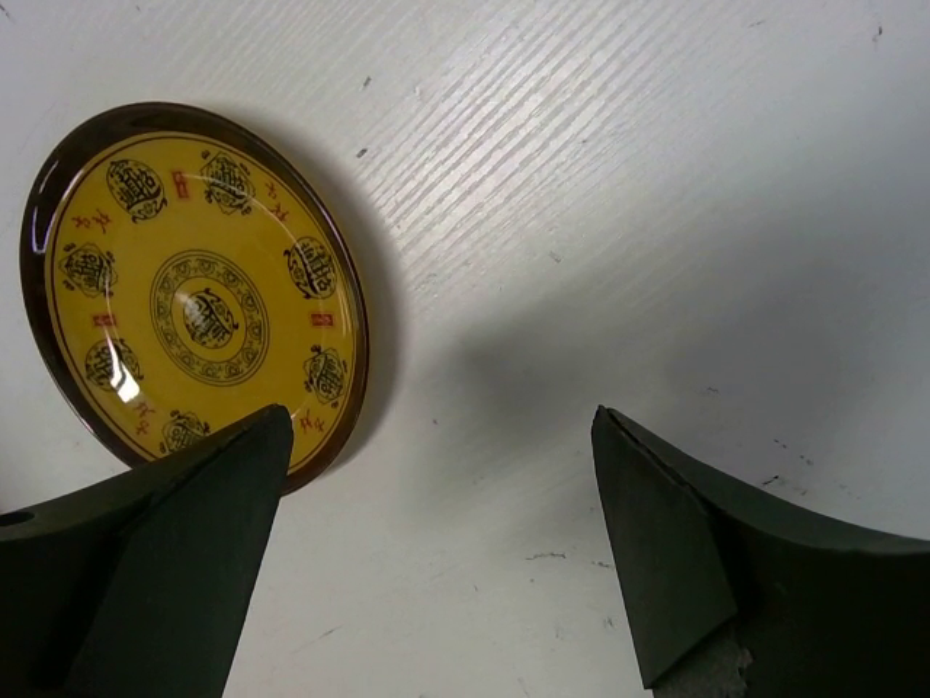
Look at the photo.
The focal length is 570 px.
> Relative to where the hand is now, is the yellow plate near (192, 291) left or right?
The yellow plate near (192, 291)? left.
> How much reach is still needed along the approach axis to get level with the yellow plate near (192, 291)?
About 78mm.
